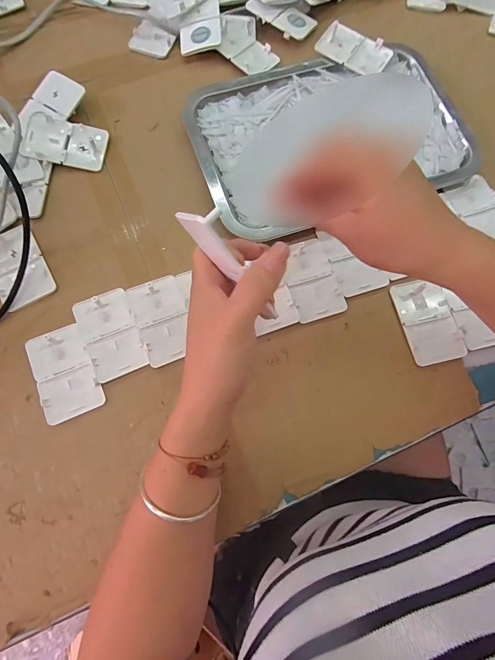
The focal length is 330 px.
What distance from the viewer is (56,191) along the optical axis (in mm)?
376

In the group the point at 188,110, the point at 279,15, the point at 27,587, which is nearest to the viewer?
the point at 27,587

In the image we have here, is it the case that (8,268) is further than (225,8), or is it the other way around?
(225,8)

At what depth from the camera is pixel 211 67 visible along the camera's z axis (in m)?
0.424

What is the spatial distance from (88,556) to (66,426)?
109mm

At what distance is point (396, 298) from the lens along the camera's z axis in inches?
13.62

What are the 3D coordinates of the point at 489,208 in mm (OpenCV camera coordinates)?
(274, -137, 379)

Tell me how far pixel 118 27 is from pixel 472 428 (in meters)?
1.131

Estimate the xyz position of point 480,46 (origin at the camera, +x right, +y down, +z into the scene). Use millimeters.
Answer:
(322, -393, 463)

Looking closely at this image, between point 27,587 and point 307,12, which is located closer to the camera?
point 27,587

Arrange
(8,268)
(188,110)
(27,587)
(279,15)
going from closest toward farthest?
(27,587), (8,268), (188,110), (279,15)

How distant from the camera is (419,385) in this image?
0.322m

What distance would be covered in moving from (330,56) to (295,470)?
0.480 m

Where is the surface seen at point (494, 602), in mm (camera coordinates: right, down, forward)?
(123, 136, 167)

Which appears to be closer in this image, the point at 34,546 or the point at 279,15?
the point at 34,546

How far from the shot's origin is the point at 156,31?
44.1 cm

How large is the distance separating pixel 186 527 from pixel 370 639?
0.398ft

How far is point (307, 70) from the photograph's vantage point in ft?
1.355

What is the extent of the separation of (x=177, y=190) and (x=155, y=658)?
403 mm

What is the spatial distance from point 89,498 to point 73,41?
56.4 centimetres

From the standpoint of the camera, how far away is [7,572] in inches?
10.77

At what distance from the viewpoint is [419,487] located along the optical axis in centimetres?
47.3

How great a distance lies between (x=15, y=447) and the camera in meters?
0.302
